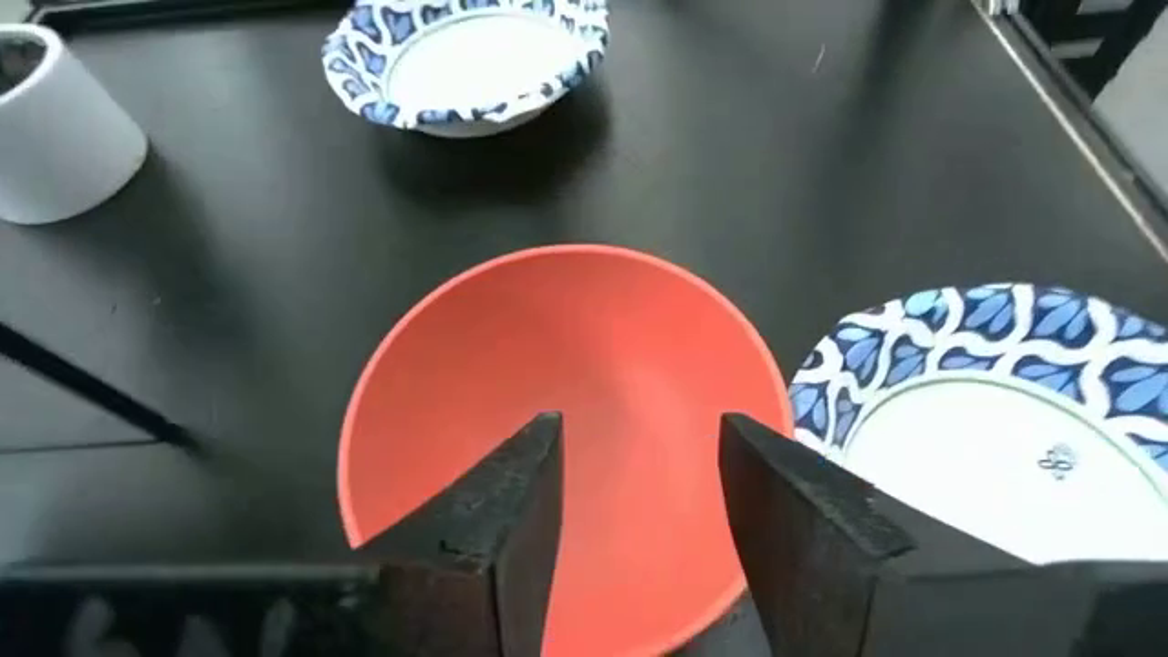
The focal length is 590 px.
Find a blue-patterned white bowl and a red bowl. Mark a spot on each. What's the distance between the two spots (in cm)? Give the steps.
Blue-patterned white bowl: at (444, 66), depth ≈ 41.4 cm
Red bowl: at (573, 329), depth ≈ 25.6 cm
Offset across the image ≈ 20.9 cm
Depth offset = 41.4 - 25.6 = 15.8 cm
Total distance = √(offset across the image² + depth offset²) = √(20.9² + 15.8²) = 26.2 cm
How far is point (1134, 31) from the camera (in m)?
0.55
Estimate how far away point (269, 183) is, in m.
0.37
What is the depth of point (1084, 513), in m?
0.23
